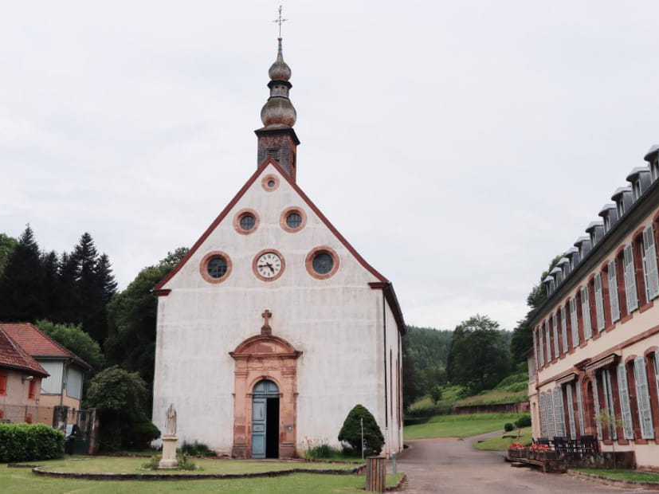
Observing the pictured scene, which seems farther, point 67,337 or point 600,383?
point 67,337

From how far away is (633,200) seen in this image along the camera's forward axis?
75.1ft

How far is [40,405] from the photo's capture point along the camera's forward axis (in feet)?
149

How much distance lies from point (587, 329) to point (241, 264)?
52.4 ft

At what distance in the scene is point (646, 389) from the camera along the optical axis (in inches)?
786

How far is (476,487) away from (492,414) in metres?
55.4

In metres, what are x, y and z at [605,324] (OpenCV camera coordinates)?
(9.38, 2.64, 24.38)

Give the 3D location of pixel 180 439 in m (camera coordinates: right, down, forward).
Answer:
(-6.81, 8.79, 32.43)

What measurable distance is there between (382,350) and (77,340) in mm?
32357

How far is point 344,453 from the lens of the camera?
3054 cm

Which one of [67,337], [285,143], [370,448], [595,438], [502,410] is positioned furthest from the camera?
[502,410]

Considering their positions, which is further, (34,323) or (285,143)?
(34,323)

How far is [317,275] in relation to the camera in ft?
110

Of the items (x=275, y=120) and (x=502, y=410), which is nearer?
(x=275, y=120)

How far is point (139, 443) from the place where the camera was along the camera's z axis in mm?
32995

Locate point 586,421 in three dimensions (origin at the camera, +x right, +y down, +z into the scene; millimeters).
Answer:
(9600, 6547, 26805)

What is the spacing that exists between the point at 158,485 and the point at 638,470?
533 inches

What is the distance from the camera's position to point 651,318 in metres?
19.6

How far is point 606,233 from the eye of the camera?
22919mm

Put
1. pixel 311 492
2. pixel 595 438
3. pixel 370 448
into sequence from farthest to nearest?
pixel 370 448
pixel 595 438
pixel 311 492

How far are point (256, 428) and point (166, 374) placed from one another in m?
5.02

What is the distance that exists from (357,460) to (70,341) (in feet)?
110

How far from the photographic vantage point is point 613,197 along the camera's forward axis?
24.1 meters
